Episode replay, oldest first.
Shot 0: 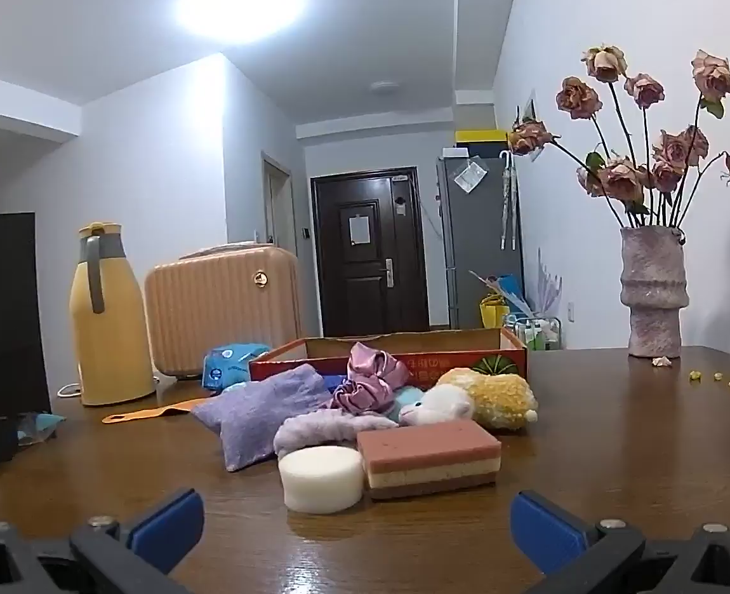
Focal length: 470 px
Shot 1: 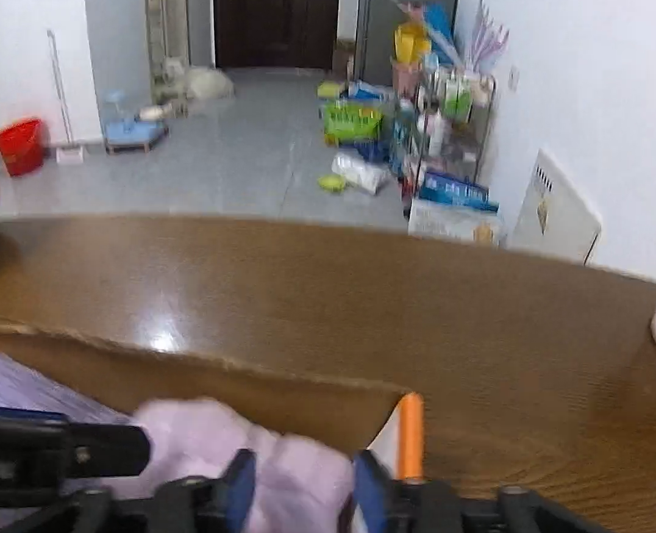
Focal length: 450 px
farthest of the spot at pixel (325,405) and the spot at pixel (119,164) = spot at pixel (119,164)
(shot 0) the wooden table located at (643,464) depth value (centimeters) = 32
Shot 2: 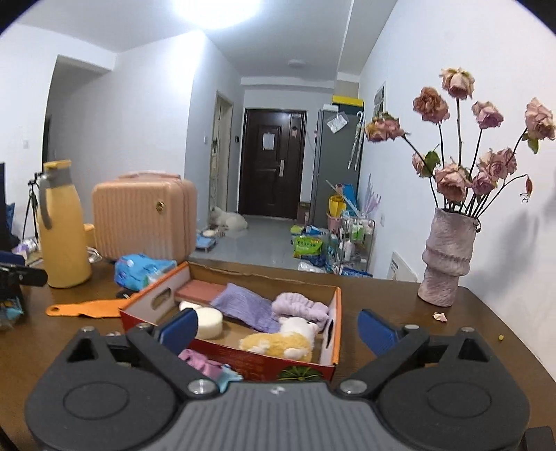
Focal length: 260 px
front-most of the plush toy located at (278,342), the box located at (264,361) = box
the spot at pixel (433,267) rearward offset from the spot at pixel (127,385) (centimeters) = 51
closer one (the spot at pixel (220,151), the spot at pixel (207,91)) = spot at pixel (207,91)
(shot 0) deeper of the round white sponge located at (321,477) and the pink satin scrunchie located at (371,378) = pink satin scrunchie
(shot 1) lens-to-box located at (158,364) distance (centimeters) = 18
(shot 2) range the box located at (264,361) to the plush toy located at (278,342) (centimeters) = 5
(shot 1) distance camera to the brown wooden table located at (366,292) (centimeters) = 33
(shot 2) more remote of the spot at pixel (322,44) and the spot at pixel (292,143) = spot at pixel (292,143)
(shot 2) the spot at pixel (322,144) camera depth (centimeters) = 292
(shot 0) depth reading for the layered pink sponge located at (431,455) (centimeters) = 31
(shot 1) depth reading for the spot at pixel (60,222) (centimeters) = 39
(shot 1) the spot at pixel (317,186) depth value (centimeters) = 218
